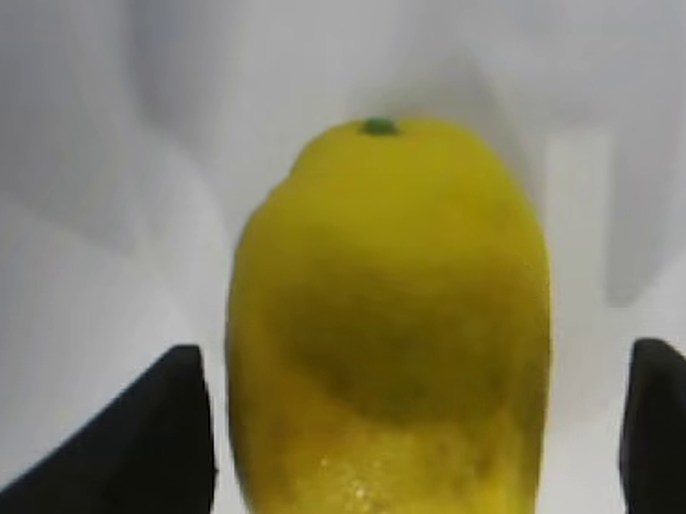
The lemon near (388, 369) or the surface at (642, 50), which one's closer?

The lemon near (388, 369).

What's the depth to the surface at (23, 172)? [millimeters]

163 millimeters.

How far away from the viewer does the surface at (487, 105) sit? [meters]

0.143 meters.

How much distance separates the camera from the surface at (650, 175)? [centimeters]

14.1 centimeters.

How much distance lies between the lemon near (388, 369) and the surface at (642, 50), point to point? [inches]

2.6 inches.

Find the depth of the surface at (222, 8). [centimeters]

14.7 centimeters.

